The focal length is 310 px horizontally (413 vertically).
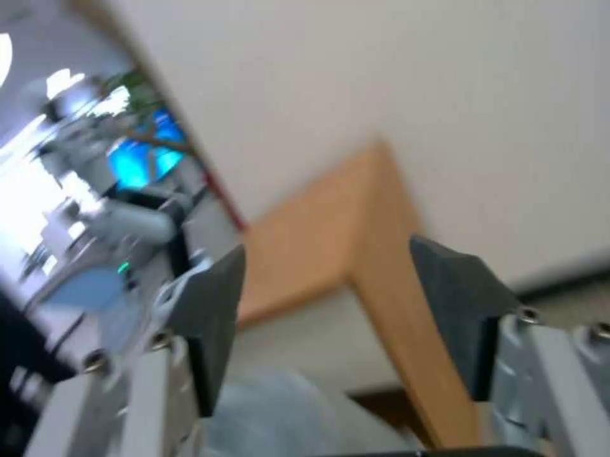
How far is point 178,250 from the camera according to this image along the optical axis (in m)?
2.162

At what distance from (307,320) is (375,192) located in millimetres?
194

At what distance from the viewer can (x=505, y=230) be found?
69.4 centimetres

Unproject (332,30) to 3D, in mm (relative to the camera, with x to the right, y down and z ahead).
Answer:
(51, -293, 605)

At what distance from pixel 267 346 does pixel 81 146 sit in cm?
184.6

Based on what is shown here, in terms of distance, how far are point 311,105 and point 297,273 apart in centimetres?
33.7

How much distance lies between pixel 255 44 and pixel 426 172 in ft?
1.390

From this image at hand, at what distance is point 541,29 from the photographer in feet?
1.717

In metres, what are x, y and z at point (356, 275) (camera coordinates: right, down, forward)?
(0.063, 0.043, 0.387)

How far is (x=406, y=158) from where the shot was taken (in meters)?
0.675

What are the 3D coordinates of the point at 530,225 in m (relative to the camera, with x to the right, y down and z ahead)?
(0.495, -0.006, 0.675)

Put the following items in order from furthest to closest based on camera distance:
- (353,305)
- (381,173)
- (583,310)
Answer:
(583,310), (381,173), (353,305)

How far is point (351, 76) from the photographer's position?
24.88 inches

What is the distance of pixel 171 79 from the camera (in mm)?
749

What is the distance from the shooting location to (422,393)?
1.477 feet

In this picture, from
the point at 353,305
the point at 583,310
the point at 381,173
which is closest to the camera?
the point at 353,305

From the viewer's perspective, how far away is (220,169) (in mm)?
820

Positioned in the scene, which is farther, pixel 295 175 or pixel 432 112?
pixel 295 175

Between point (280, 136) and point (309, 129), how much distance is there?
7.2cm

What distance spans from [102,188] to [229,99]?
1.522 m

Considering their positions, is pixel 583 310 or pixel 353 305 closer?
pixel 353 305

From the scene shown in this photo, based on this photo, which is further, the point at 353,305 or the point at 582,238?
the point at 582,238

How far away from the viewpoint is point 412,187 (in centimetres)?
70.0
